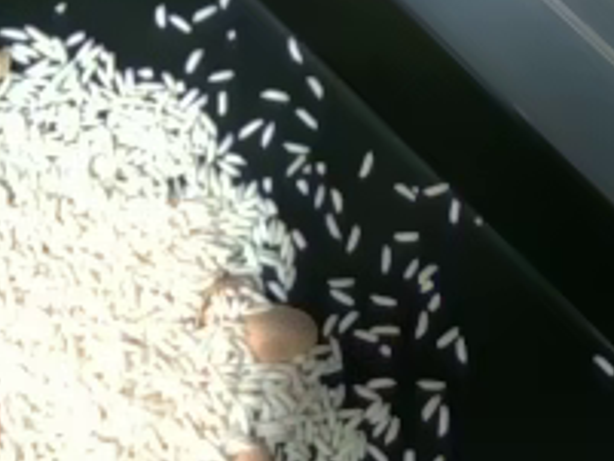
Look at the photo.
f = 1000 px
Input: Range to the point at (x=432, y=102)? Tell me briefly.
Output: 0.231 m or so.
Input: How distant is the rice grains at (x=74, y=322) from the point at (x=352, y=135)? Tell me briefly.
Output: Looks like 0.080 m.
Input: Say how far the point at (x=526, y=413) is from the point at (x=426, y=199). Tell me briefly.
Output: Estimated: 0.058 m.
